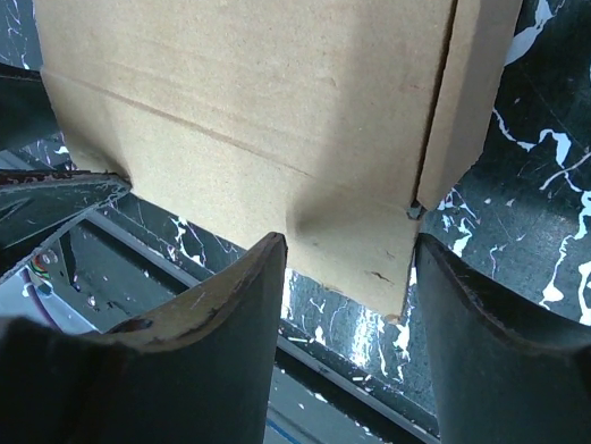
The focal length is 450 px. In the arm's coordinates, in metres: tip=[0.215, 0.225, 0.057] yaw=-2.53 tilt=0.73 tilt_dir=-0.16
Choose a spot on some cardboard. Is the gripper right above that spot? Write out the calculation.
Cardboard: pixel (286, 72)
Where the gripper would land: (352, 245)
Gap right in the image ≈ -0.012 m
Gap up in the image ≈ 0.057 m
Image right, in the arm's axes = (cos(yaw), sin(yaw)) = (cos(-2.53), sin(-2.53)) = (-0.819, -0.574)
Image up, in the arm's axes = (-sin(yaw), cos(yaw)) = (0.574, -0.819)
Move = gap right × image right + gap up × image up = -0.012 × (-0.819, -0.574) + 0.057 × (0.574, -0.819) = (0.043, -0.040) m
Goal = tip + move = (0.215, 0.225) + (0.043, -0.040) = (0.258, 0.185) m
Distance to move = √(0.043² + (-0.040)²) = 0.059 m
Lined up (within 0.02 m)? 0.059 ≥ 0.02, so no
